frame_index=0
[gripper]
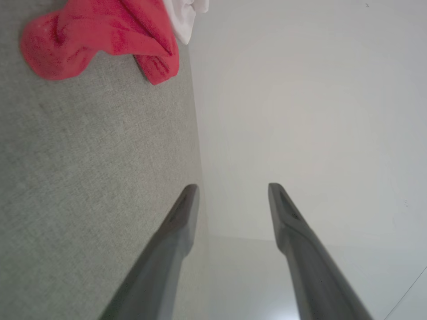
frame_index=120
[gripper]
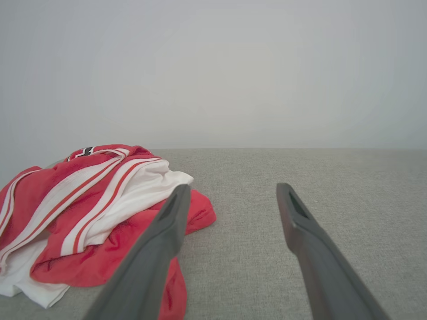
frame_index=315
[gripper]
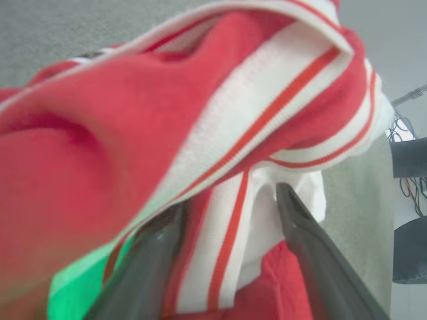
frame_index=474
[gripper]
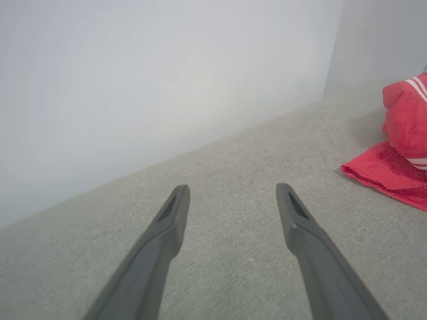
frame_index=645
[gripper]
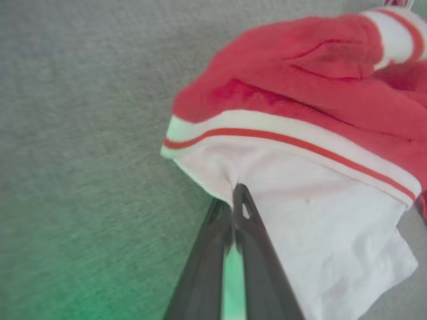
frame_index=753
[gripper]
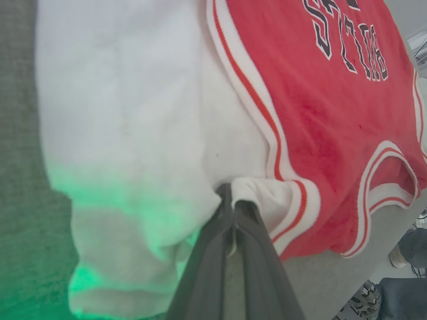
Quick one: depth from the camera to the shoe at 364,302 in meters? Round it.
Approx. 0.47m.
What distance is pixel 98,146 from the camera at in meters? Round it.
Approx. 0.08m.
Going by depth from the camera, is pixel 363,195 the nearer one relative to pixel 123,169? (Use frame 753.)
No.
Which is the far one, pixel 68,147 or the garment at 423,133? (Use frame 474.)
Pixel 68,147.
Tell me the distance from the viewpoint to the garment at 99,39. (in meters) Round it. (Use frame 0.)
Approx. 0.12m.
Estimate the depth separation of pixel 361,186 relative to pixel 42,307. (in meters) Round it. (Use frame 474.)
Approx. 0.05m.
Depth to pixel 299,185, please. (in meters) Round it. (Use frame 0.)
Approx. 0.66m.
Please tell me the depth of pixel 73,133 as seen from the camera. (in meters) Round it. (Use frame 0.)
Approx. 0.14m.
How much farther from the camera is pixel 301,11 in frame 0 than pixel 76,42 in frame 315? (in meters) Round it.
0.28m.
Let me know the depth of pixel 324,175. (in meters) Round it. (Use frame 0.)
Approx. 0.62m.
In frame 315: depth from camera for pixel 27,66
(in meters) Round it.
Approx. 0.13m.
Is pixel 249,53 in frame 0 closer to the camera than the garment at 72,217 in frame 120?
No.
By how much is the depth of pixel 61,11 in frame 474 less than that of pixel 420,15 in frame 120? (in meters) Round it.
0.14m.
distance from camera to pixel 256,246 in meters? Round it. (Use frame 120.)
Approx. 0.23m.
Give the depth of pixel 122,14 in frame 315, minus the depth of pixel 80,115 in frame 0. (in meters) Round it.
0.04m.
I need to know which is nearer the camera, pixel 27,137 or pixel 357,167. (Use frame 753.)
Pixel 27,137.
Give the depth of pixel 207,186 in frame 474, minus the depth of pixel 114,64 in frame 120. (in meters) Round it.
-0.24m.
